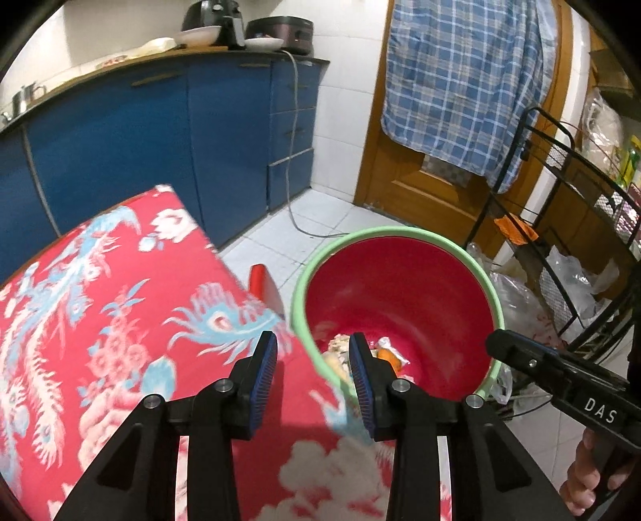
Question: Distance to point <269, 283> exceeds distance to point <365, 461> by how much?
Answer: 225 millimetres

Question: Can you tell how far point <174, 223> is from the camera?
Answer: 249 millimetres

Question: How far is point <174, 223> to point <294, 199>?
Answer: 1144 millimetres

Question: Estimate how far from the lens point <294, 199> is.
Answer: 1334 millimetres

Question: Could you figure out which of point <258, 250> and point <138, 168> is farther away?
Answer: point <258, 250>

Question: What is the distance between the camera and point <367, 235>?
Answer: 311 millimetres

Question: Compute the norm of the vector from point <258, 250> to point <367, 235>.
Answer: 794 millimetres

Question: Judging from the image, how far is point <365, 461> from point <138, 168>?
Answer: 737 millimetres

